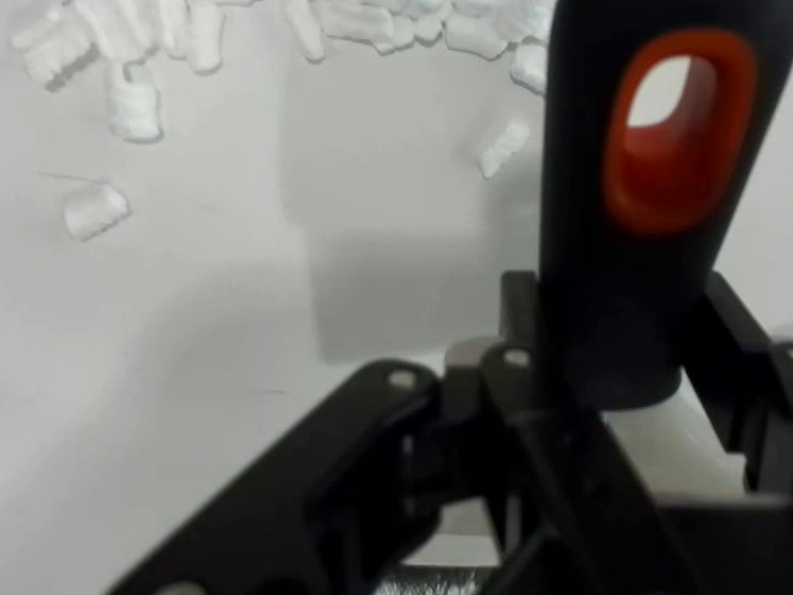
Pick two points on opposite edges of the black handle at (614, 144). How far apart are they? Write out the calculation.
Actual size ~ 3.4 cm
Edges: (545, 122), (742, 187)
Size in pixels = sqrt((742 - 545)**2 + (187 - 122)**2) = 207 px
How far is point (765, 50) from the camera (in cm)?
10.6
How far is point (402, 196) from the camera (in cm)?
37.0
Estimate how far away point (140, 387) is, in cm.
37.9
